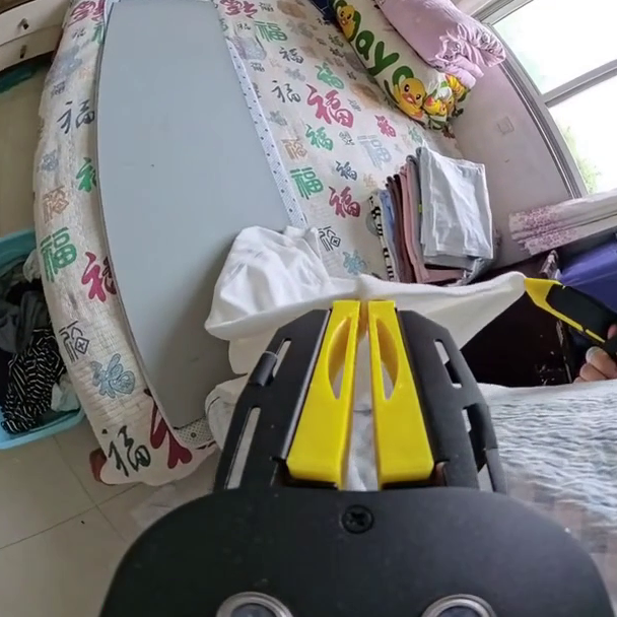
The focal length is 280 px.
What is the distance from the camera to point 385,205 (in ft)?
2.871

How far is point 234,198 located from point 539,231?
4.914 ft

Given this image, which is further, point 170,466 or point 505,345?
point 505,345

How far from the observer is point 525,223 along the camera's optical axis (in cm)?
122.5

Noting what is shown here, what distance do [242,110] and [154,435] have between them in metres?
0.848

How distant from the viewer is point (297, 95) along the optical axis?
85.8 cm

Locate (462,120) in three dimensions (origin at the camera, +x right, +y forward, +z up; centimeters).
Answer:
(92.4, 137.9, 120.7)

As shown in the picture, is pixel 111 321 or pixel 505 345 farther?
pixel 505 345

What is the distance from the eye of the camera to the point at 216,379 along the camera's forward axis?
56.4 cm

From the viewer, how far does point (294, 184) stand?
0.776 metres

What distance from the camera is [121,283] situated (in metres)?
0.506

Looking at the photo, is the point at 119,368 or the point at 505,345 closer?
the point at 119,368

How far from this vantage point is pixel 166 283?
55.5cm

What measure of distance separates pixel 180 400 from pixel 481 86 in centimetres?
205.3

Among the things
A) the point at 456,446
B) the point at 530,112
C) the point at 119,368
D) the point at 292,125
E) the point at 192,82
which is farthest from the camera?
the point at 530,112

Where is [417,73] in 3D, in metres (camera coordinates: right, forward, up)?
(0.443, 0.956, 1.074)

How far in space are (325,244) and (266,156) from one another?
29.9 centimetres

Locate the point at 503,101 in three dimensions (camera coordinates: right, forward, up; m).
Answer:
(1.076, 1.113, 1.218)

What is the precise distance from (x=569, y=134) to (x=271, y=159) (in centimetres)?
181.5

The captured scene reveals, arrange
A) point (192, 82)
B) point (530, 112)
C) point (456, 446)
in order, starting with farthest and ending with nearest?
point (530, 112) > point (192, 82) > point (456, 446)

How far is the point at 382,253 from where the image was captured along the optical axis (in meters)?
0.900

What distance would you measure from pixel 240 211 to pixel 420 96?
107.7 centimetres

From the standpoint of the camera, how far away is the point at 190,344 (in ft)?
1.819
